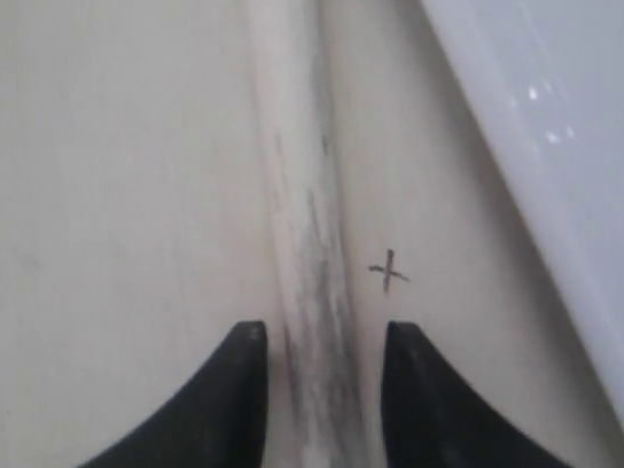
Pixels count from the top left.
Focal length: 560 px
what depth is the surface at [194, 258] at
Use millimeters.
127 millimeters
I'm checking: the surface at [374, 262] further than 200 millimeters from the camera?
no
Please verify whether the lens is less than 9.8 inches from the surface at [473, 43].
yes
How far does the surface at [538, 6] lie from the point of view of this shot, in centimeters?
10.8 centimeters
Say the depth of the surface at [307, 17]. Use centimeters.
11.4 centimeters
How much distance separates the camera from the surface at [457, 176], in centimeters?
11.5 centimeters
